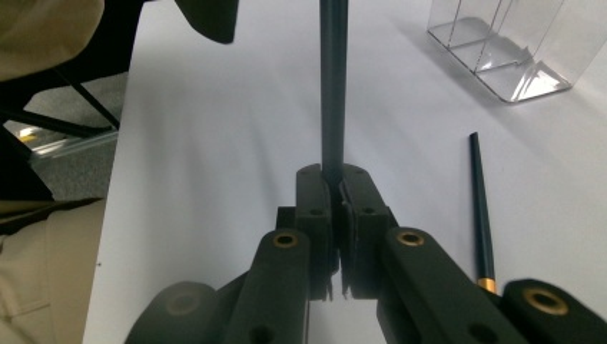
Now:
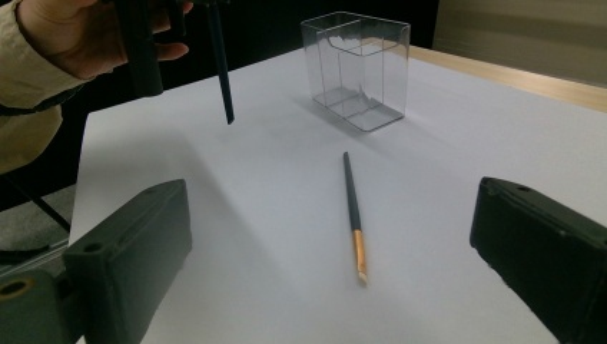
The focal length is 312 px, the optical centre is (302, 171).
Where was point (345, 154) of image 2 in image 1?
[472, 133]
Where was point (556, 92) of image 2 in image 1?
out of view
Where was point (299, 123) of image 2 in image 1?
[406, 67]
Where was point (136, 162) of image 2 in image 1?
[193, 83]
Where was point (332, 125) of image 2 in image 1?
[454, 79]
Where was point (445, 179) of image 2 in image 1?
out of view
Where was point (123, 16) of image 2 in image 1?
out of view
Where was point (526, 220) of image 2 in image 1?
on the gripper
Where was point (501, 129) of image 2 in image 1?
out of view
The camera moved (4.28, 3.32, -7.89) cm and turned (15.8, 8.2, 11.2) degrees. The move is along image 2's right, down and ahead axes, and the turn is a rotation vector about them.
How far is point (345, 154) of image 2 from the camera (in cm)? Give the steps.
Same point in image 1: (472, 133)
Lens distortion: small
Without the rotation = (472, 133) rotated by (-15.8, -8.2, -11.2) degrees = (415, 193)
Parallax in x = 415 − 345 = 70 px
Pixels from centre = 415 − 302 = 113 px
Depth = (focal length × move right − pixels from centre × move ahead) ÷ parallax = (312 × 4.28 − 113 × (-7.89)) ÷ 70 = (1335.36 − (-891.57)) ÷ 70 = 2226.93 ÷ 70 = 31.8 cm
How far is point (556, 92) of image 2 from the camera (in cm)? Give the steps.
Same point in image 1: out of view, so can't triangulate
Depth ≈ 37.4 cm
